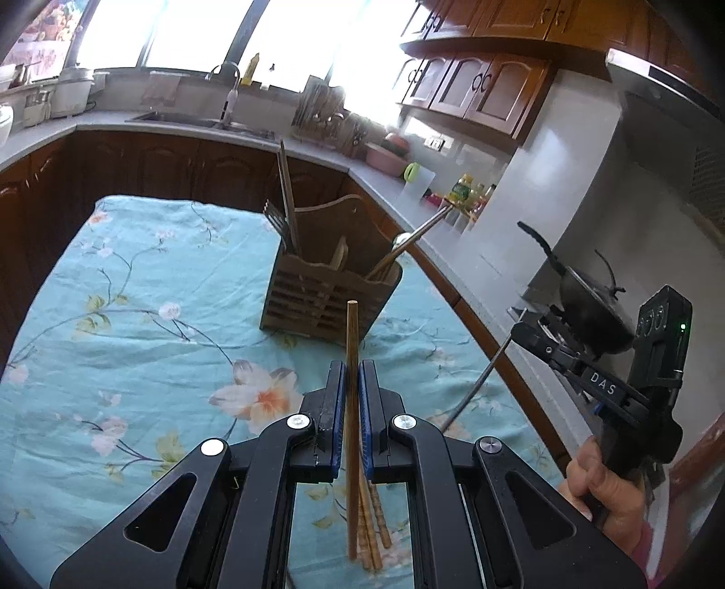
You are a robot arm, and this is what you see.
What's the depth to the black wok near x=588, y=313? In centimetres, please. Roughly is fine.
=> Roughly 49 cm.
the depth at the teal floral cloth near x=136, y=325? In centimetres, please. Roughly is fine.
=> Roughly 26 cm from the viewpoint.
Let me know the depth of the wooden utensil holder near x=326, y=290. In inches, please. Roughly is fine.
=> About 13 in from the camera.
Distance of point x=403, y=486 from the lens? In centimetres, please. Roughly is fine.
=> Somewhere near 25 cm.
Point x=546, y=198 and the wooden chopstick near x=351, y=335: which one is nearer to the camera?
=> Should be the wooden chopstick near x=351, y=335.
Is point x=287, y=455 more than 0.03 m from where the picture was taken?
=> yes
